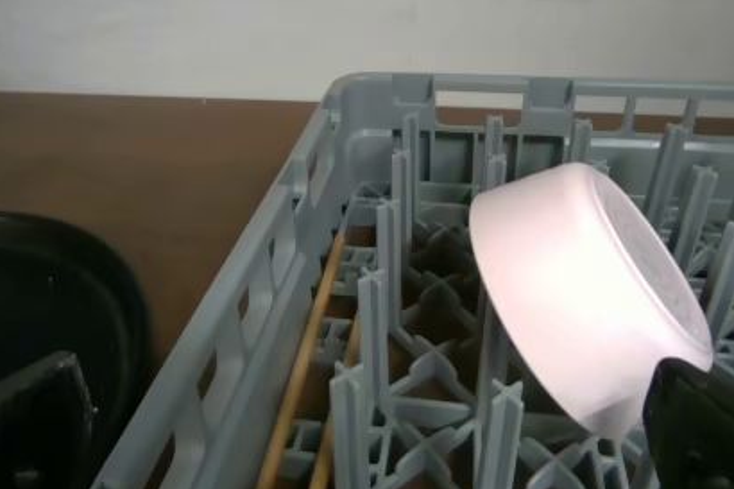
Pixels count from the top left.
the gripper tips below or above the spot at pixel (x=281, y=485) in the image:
above
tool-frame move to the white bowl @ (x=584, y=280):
right 8.2 centimeters; down 5.3 centimeters; forward 10.6 centimeters
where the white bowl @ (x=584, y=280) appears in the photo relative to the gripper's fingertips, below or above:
above
